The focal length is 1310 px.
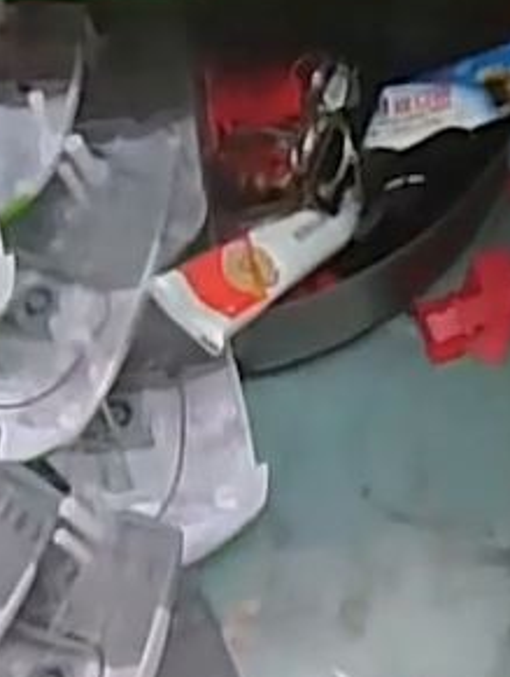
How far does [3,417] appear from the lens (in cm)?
42.6

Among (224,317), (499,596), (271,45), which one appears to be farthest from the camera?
(271,45)

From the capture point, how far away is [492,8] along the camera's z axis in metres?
0.45

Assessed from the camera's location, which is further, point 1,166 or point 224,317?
point 1,166

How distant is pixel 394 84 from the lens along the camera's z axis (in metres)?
0.47

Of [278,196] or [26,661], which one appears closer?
[26,661]

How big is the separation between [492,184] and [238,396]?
0.12 meters

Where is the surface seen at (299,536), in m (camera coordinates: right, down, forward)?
(0.015, 0.066, 0.435)

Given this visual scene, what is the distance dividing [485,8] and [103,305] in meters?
0.16

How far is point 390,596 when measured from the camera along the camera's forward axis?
42.9 cm

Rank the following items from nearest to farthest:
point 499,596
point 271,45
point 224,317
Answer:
point 224,317 < point 499,596 < point 271,45

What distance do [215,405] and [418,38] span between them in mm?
145

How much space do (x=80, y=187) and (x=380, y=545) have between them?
0.16m

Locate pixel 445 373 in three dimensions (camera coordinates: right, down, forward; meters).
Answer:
(0.067, 0.013, 0.463)

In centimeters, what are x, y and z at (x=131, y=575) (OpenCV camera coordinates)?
(-3.7, 7.1, 38.7)

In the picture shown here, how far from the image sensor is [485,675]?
41.8cm

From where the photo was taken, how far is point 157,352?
455 mm

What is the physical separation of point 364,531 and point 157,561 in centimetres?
8.6

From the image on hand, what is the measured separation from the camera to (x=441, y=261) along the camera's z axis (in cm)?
47.3

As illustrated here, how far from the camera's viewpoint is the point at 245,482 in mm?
420

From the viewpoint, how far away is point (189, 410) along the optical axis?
44.7 centimetres

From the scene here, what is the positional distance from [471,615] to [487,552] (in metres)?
0.02
